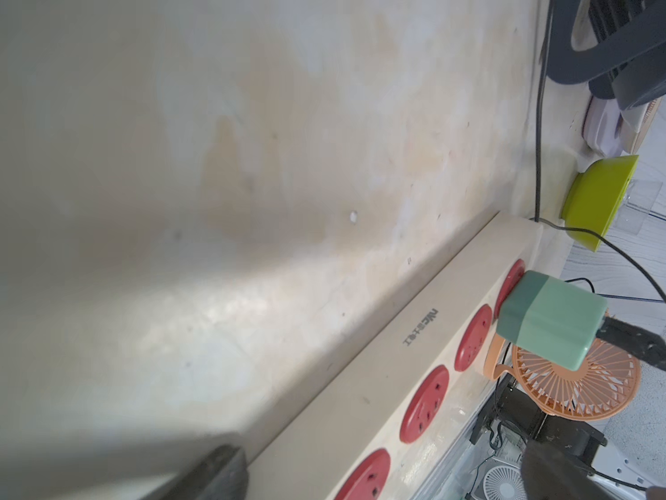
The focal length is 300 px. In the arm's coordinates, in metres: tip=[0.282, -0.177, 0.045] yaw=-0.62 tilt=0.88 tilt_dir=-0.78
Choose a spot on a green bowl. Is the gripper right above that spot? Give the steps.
Green bowl: at (598, 191)
Spot straight below the gripper: (355, 434)
Gap right in the image ≈ 0.383 m
Gap up in the image ≈ -0.017 m, ignoring height (the point only appears above the landing spot because of the viewpoint)
Image right, in the arm's axes = (cos(yaw), sin(yaw)) = (cos(-0.62), sin(-0.62)) = (0.814, -0.581)
Image up, in the arm's axes = (-sin(yaw), cos(yaw)) = (0.581, 0.814)
Move = gap right · image right + gap up · image up = 0.383 · (0.814, -0.581) + (-0.017) · (0.581, 0.814) = (0.302, -0.236) m
New position = tip + move = (0.282, -0.177) + (0.302, -0.236) = (0.584, -0.413) m
Distance to move = √(0.302² + (-0.236)²) = 0.383 m
Lined up (within 0.02 m)? 0.383 ≥ 0.02, so no
